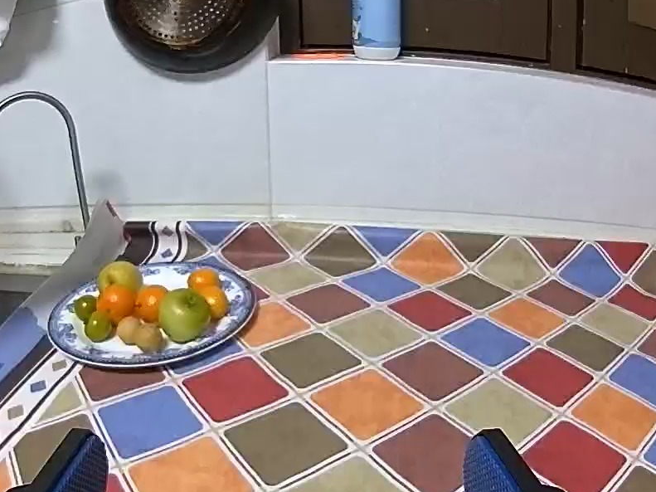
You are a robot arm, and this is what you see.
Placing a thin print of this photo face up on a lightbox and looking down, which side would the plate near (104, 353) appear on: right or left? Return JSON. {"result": "left"}
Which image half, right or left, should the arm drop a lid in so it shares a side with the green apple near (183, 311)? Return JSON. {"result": "left"}
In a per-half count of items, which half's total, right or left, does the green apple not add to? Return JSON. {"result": "right"}
